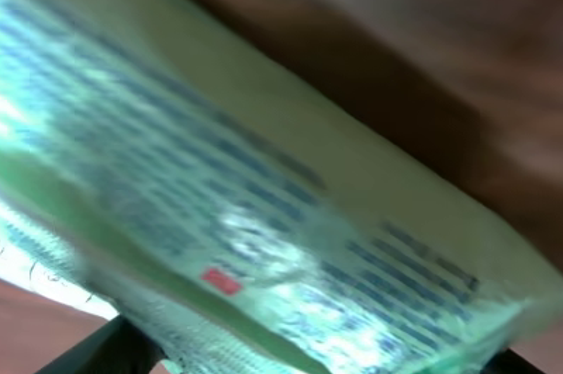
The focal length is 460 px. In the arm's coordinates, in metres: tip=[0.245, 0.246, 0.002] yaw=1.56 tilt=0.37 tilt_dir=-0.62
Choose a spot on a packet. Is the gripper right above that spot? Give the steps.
Packet: pixel (92, 149)
Spot straight below the gripper: (294, 338)
Error right in the picture ≈ -0.030 m
Error up in the picture ≈ 0.048 m
Picture right, in the arm's axes = (cos(yaw), sin(yaw)) = (cos(1.56), sin(1.56)) = (0.011, 1.000)
Picture up, in the arm's axes = (-sin(yaw), cos(yaw)) = (-1.000, 0.011)
Move = error right × picture right + error up × picture up = -0.030 × (0.011, 1.000) + 0.048 × (-1.000, 0.011) = (-0.048, -0.029) m
New position = tip + move = (0.245, 0.246) + (-0.048, -0.029) = (0.197, 0.217) m
Length of the move = √((-0.048)² + (-0.029)²) = 0.056 m
Lined up (within 0.02 m)? 0.056 ≥ 0.02, so no
